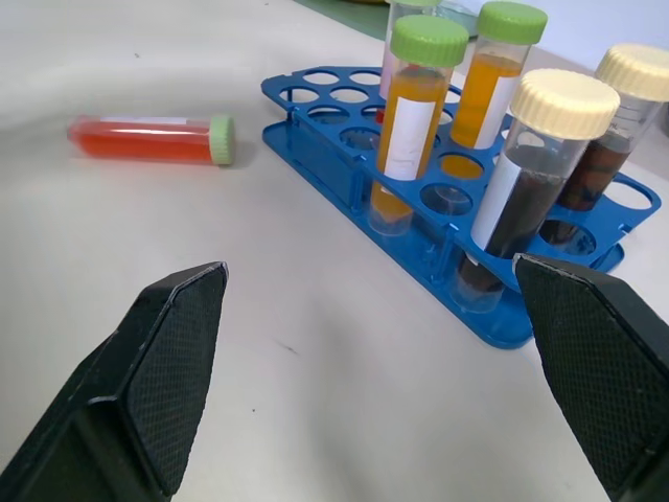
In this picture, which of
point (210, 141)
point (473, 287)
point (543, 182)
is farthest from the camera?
point (210, 141)

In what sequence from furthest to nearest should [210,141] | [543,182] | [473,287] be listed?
[210,141] → [473,287] → [543,182]

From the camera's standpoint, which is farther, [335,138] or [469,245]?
[335,138]

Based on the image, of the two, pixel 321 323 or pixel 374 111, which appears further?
pixel 374 111

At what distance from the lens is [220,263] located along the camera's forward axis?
0.325ft

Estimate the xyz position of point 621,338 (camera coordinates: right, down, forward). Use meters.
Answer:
(0.047, 0.014, 0.065)

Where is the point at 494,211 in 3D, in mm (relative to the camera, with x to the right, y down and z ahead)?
(77, -18, 190)

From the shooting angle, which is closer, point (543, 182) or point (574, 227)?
point (543, 182)

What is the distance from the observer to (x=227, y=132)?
288 mm

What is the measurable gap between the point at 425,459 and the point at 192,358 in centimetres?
12.3

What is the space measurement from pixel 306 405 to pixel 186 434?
0.109m

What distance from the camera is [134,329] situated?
66 mm

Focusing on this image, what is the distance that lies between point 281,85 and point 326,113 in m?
0.044

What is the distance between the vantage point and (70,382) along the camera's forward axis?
0.059 meters

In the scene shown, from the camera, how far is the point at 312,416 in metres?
0.173

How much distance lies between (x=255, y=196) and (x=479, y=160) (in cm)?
14.9

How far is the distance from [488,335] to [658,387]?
155mm

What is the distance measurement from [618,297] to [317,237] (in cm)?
19.7

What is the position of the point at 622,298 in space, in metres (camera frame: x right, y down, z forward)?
(0.051, 0.008, 0.070)

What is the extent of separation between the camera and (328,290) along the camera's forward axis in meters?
0.227

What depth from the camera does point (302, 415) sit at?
17.3cm

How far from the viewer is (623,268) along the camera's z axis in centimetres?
25.7

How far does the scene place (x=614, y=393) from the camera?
0.217ft
